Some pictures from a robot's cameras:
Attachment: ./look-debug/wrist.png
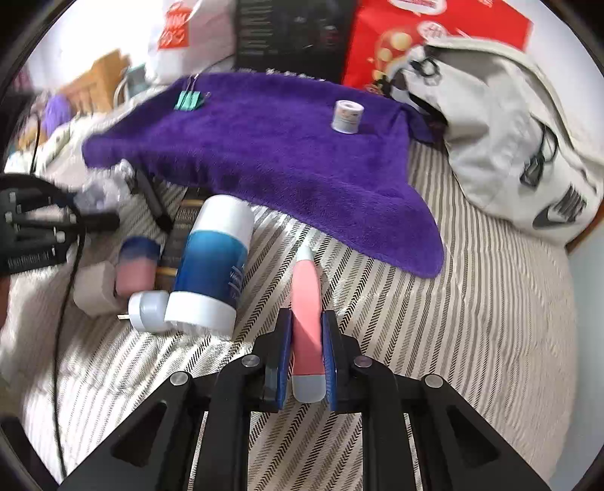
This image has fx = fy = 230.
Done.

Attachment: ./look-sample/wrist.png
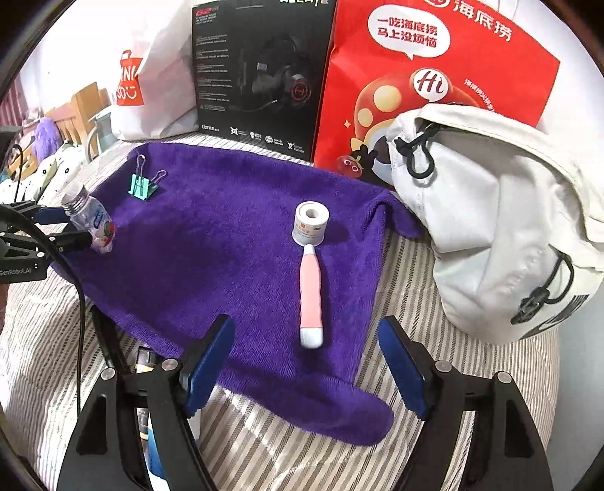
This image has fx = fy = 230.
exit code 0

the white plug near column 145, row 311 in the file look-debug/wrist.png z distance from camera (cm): 9.7
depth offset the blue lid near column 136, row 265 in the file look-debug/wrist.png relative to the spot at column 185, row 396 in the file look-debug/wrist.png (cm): 5.7
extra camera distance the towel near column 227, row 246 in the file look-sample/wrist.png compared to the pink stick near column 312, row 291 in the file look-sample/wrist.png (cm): 2.9
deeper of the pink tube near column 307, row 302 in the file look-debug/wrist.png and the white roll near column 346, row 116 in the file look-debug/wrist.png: white roll
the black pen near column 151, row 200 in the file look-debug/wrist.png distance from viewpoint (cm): 13.8
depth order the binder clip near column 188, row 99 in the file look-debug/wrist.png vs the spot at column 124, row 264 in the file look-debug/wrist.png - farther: binder clip near column 188, row 99 in the file look-debug/wrist.png
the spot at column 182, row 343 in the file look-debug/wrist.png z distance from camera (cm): 11.1
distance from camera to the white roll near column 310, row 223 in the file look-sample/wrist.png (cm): 18.9
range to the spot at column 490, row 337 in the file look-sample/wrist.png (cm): 15.1
